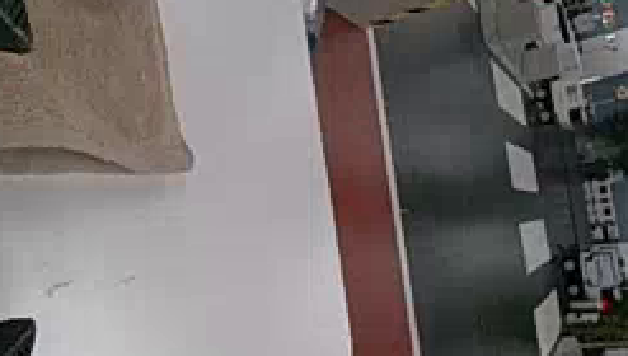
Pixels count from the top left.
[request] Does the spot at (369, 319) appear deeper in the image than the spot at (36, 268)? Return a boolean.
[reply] True
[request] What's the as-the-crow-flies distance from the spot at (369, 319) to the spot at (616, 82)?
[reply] 12.88 metres.
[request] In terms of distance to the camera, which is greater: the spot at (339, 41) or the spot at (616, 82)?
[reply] The spot at (616, 82).
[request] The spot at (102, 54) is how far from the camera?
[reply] 0.30 metres.
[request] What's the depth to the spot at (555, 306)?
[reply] 7.82 metres.
